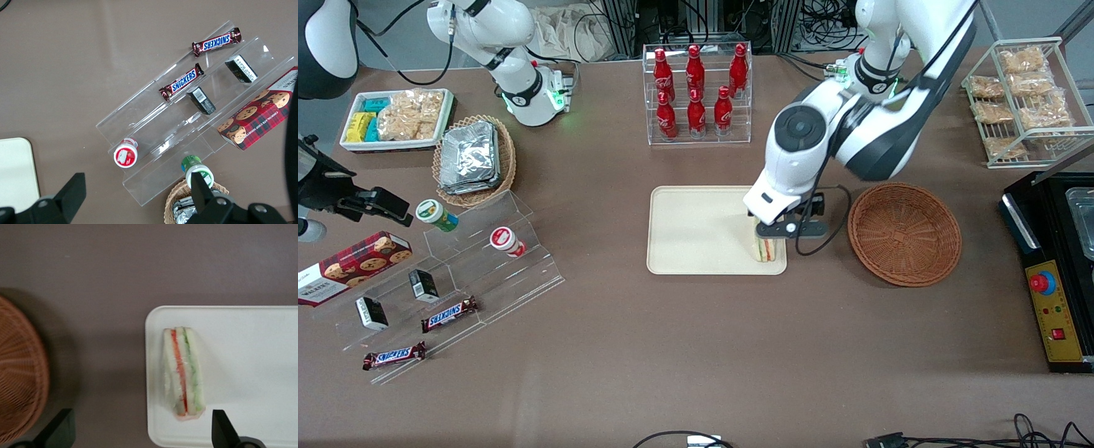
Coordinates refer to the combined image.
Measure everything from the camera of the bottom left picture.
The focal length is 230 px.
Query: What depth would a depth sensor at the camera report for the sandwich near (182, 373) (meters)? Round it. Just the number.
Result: 0.36
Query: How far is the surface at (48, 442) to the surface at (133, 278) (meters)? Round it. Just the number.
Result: 0.32
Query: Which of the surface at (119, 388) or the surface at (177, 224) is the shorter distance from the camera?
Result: surface at (177, 224)
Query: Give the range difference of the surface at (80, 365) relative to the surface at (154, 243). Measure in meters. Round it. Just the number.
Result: 0.06
